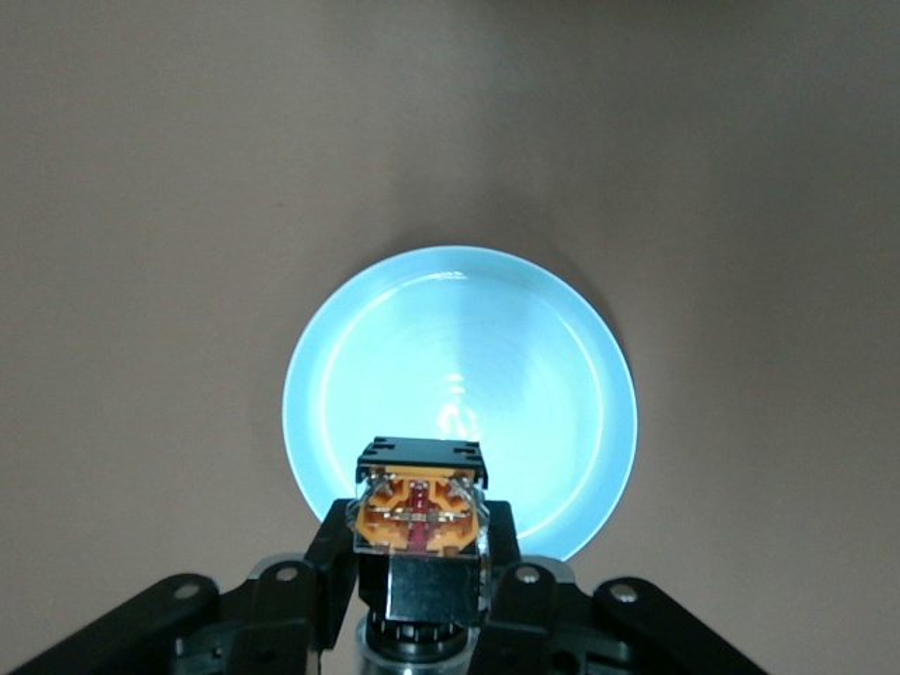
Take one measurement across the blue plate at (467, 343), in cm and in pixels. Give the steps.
Real size ≈ 18.3 cm
Edge pixels: (290, 364), (636, 423)
Apparent size = √((636 − 290)² + (423 − 364)²) = 351 px
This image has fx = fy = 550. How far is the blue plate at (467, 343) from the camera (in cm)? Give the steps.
Distance = focal length × real size / apparent size = 550 × 18.3 / 351 = 28.7 cm
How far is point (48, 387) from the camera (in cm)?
32.5
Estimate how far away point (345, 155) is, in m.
0.291
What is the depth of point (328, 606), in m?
0.127
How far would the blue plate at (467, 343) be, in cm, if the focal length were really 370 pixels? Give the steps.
Distance = focal length × real size / apparent size = 370 × 18.3 / 351 = 19.3 cm
